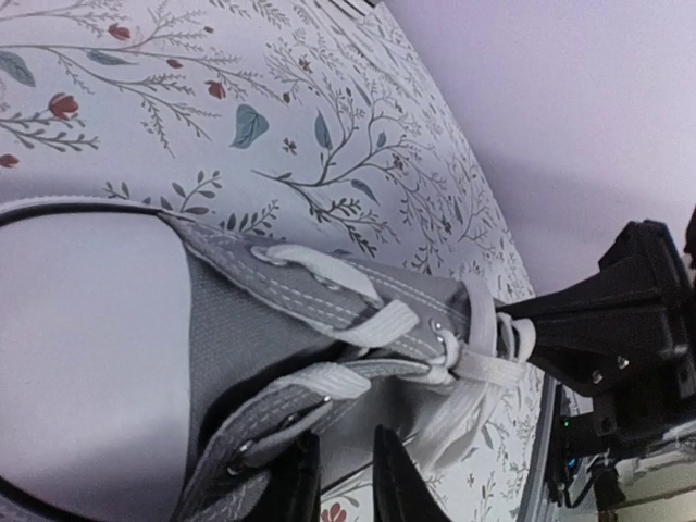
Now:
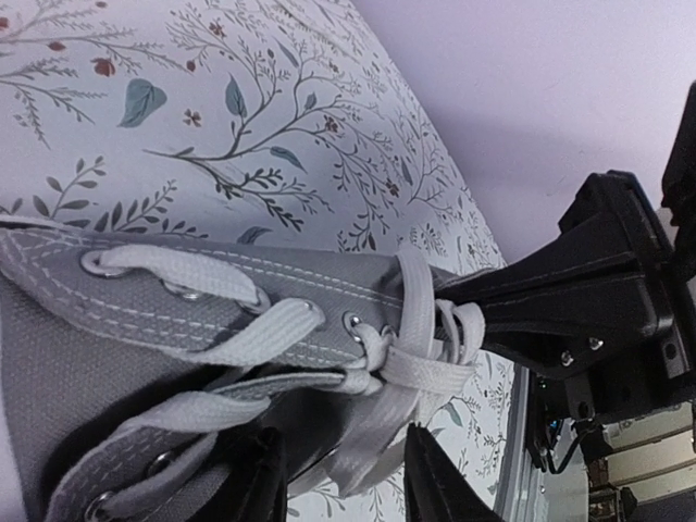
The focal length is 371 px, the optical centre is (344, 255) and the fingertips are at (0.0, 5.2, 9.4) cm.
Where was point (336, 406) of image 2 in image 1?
[409, 403]
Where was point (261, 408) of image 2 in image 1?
[367, 387]
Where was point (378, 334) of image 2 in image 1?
[455, 338]
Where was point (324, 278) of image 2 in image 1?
[415, 291]
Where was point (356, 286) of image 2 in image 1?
[435, 300]
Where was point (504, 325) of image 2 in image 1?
[549, 339]
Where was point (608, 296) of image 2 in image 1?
[635, 323]
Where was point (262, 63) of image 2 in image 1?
[342, 101]
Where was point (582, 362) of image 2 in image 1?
[609, 380]
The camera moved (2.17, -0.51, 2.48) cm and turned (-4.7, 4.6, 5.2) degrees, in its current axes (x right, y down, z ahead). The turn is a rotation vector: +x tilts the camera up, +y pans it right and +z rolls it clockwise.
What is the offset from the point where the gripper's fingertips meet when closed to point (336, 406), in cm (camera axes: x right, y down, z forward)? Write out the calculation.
Same point in image 1: (409, 403)
Lens distortion: too large to triangulate
Estimated depth ≈ 9.9 cm
Right of the camera ≈ -0.2 cm
Down from the camera ≈ 4.3 cm
From the fingertips = (right, down, depth) − fingertips = (-0.2, 4.3, 9.9) − (0.0, 5.2, 9.4) = (-0.2, -0.9, 0.5) cm
Between the fingers? maybe
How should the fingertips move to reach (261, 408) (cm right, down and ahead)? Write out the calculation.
Same point in image 1: (367, 387)
Lens distortion: too large to triangulate
Estimated depth ≈ 7.4 cm
Right of the camera ≈ -1.8 cm
Down from the camera ≈ 3.3 cm
From the fingertips = (right, down, depth) − fingertips = (-1.8, 3.3, 7.4) − (0.0, 5.2, 9.4) = (-1.8, -1.9, -2.0) cm
Between the fingers? no
